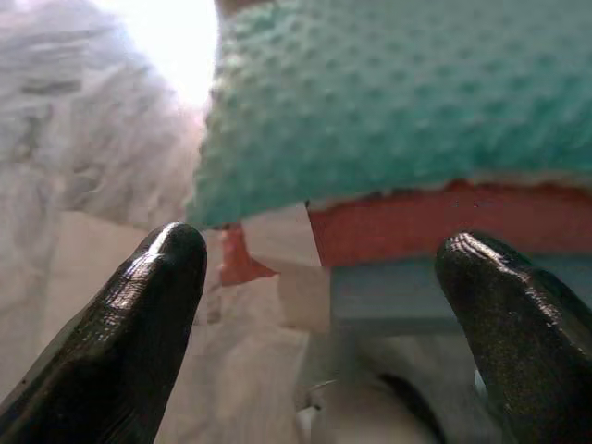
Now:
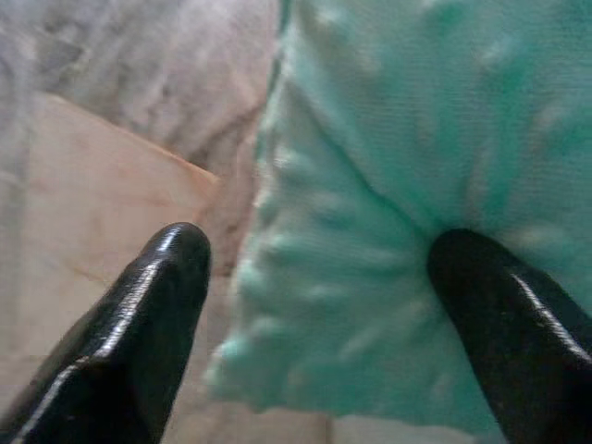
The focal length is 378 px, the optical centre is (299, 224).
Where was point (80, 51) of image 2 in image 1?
[98, 181]
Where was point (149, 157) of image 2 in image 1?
hidden
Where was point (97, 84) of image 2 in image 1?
[109, 200]
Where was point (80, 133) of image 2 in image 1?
[94, 234]
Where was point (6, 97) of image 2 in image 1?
[40, 216]
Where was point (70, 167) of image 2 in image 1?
[85, 257]
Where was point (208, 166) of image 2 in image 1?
hidden
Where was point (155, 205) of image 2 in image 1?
hidden
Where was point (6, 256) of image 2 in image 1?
[26, 329]
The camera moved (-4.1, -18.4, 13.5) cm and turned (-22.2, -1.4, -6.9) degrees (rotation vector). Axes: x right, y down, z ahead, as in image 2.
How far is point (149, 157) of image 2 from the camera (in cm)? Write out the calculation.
Same point in image 1: hidden, so can't triangulate
Depth ≈ 58.6 cm
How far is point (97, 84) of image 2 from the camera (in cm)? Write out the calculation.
Same point in image 1: (109, 200)
Lens distortion: small
Corrected for the turn = (109, 200) rotated by (22.2, 1.4, 6.9) degrees = (113, 17)
Shift in y = 17 - 84 = -67 px
Pixels from centre = 17 - 224 = -207 px
Depth = (focal length · move down - pixels from centre · move ahead) / shift = (378 · (-18.4) - (-207) · 13.5) / (-67) = (-6955.2 - (-2794.5)) / (-67) = -4160.7 / (-67) = 62.1 cm
